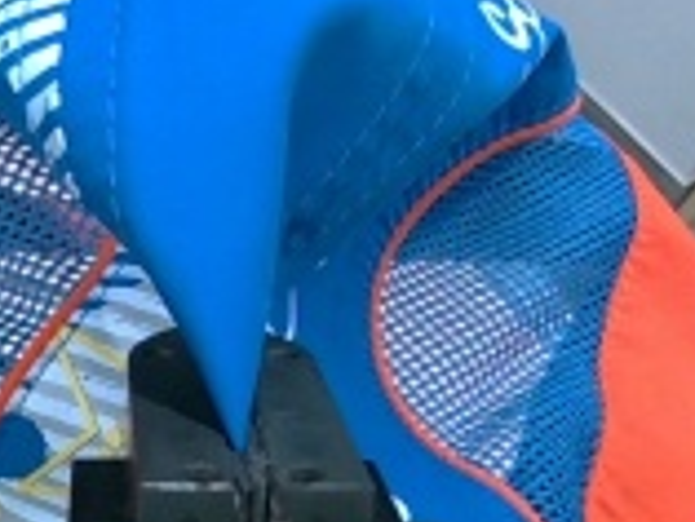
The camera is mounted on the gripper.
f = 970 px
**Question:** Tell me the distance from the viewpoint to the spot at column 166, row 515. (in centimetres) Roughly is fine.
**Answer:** 8 cm

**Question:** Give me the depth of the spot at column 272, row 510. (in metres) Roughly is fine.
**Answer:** 0.08 m

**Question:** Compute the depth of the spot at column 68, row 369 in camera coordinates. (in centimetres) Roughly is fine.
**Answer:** 13 cm

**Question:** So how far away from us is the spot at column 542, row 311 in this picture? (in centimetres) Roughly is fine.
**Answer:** 15 cm

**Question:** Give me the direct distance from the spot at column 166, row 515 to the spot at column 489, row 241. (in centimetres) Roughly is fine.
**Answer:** 8 cm

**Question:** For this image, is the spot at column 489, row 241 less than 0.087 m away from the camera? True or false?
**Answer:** false

